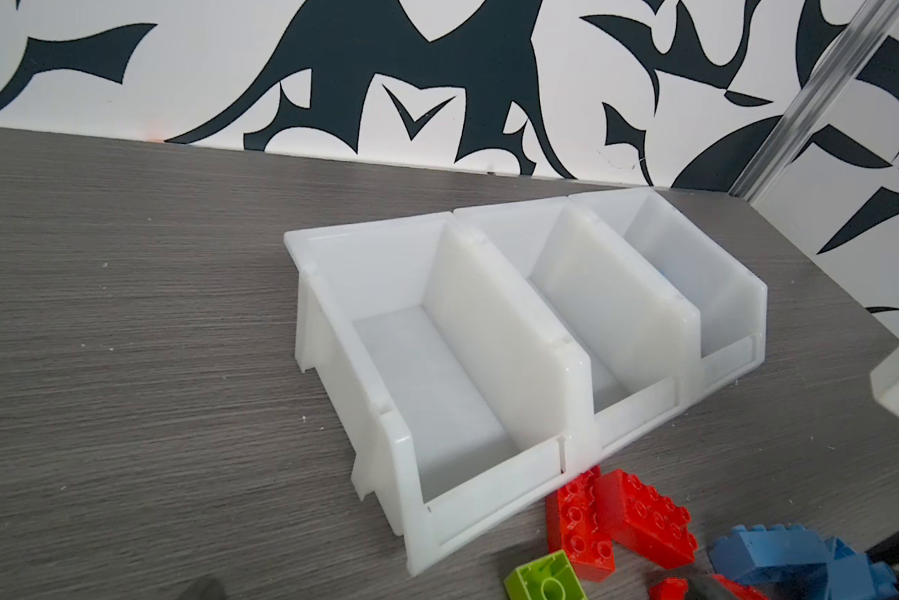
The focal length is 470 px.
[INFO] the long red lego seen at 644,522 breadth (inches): 1.5
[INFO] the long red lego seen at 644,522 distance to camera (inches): 10.9
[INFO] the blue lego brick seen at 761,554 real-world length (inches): 3.0
